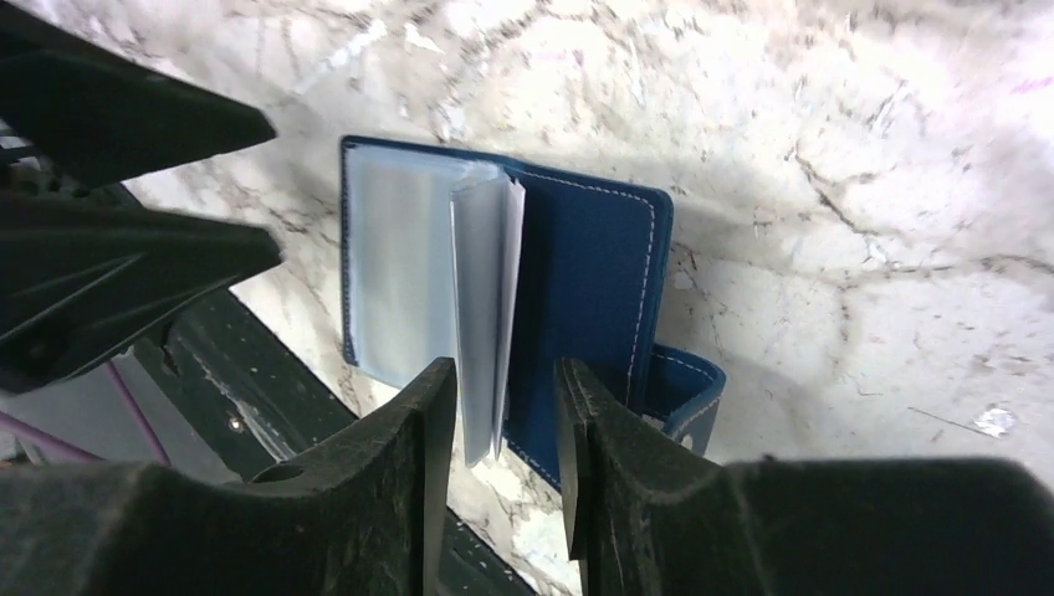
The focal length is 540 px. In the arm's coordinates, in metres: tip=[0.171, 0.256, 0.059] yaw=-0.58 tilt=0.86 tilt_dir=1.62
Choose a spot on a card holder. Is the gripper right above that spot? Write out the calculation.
Card holder: at (598, 222)
Spot straight below the gripper: (546, 349)
Gap right in the picture ~ 0.018 m
Gap up in the picture ~ 0.039 m
Picture right, in the arm's axes = (cos(yaw), sin(yaw)) = (cos(-0.58), sin(-0.58)) = (0.836, -0.548)
Picture up, in the arm's axes = (-sin(yaw), cos(yaw)) = (0.548, 0.836)
Move = gap right * picture right + gap up * picture up = 0.018 * (0.836, -0.548) + 0.039 * (0.548, 0.836) = (0.036, 0.023) m
Target = tip + move = (0.171, 0.256) + (0.036, 0.023) = (0.207, 0.279) m
Distance to move = sqrt(0.036**2 + 0.023**2) = 0.043 m
Lined up (within 0.02 m)? 0.043 >= 0.02, so no
